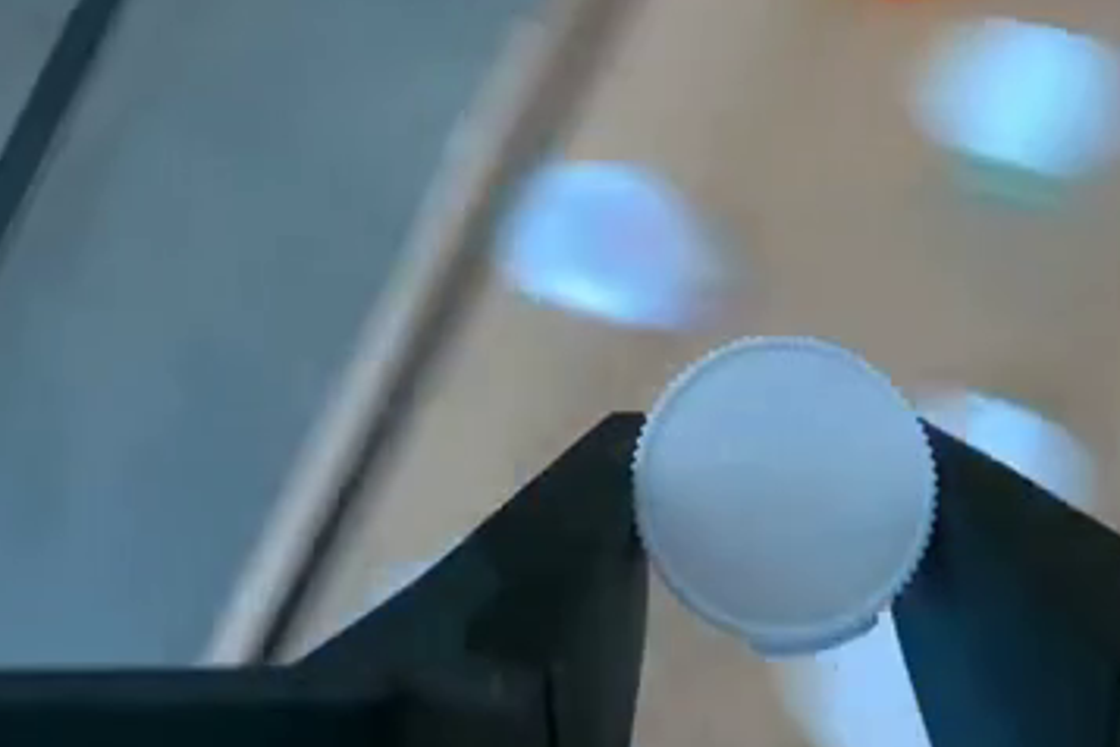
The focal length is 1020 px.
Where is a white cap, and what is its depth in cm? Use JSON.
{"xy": [782, 491], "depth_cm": 8.7}
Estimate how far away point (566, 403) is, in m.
0.296
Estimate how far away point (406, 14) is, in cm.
118.0
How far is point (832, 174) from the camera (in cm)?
31.0
